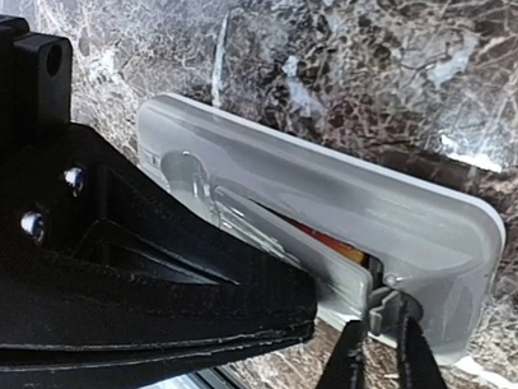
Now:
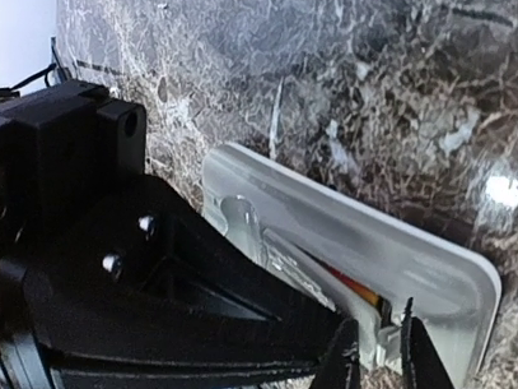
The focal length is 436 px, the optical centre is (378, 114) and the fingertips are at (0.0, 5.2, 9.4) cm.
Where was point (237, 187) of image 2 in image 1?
[179, 141]
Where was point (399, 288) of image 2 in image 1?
[387, 244]
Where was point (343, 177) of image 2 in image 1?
[304, 122]
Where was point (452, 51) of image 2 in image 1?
out of view
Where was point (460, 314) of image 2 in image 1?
[460, 267]
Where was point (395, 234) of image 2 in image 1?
[377, 181]
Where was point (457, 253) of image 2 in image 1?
[455, 198]
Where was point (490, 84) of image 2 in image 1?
[492, 4]
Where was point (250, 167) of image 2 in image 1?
[192, 117]
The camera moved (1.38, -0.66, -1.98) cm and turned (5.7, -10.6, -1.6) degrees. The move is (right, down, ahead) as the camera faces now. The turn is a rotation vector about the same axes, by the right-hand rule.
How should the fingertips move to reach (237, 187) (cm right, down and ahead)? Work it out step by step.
Match in image 1: (179, 141)
Lens distortion: too large to triangulate
Estimated depth ≈ 15.0 cm
Right of the camera ≈ -5.1 cm
Down from the camera ≈ 2.6 cm
From the fingertips = (right, down, depth) - fingertips = (-5.1, 2.6, 15.0) - (0.0, 5.2, 9.4) = (-5.1, -2.6, 5.6) cm
Would closing now pinch that exact spot? no
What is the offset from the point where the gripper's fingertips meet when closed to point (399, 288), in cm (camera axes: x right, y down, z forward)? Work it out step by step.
Match in image 1: (387, 244)
Lens distortion: small
Corrected for the turn = (387, 244) rotated by (-5.7, 10.6, 1.6) degrees = (466, 298)
Parallax in x = 466 - 399 = 67 px
Pixels from centre = 466 - 378 = 88 px
Depth = (focal length · move right - pixels from centre · move ahead) / parallax = (436 · 1.38 - 88 · (-1.98)) / 67 = (601.68 - (-174.24)) / 67 = 775.92 / 67 = 11.6 cm
Right of the camera ≈ 0.6 cm
Down from the camera ≈ 4.9 cm
From the fingertips = (right, down, depth) - fingertips = (0.6, 4.9, 11.6) - (0.0, 5.2, 9.4) = (0.6, -0.3, 2.2) cm
Would closing now pinch that exact spot? no
